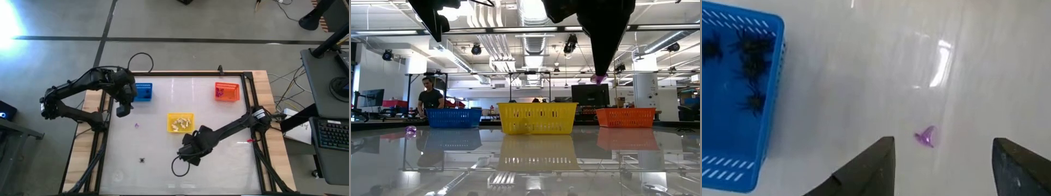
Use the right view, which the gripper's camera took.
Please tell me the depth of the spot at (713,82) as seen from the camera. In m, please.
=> 0.327
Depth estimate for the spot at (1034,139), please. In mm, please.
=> 332
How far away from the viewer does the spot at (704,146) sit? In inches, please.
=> 12.9
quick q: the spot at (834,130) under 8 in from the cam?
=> no
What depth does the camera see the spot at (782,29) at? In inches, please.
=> 10.6
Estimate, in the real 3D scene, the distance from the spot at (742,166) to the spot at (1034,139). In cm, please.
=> 30.5
